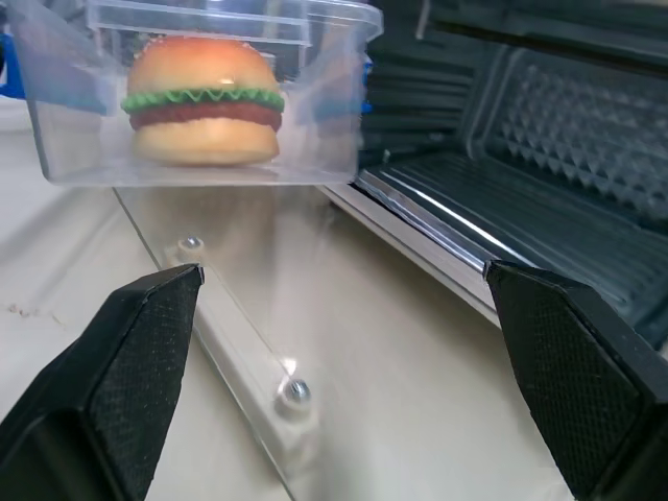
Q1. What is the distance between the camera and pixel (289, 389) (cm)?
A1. About 17.8 cm.

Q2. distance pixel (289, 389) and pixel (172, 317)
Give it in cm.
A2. Just about 10.7 cm.

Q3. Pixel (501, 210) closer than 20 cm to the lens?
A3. no

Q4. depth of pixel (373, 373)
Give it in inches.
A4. About 8.4 in from the camera.

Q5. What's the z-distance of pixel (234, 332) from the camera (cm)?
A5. 19.8 cm.

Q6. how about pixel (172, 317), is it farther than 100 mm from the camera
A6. no

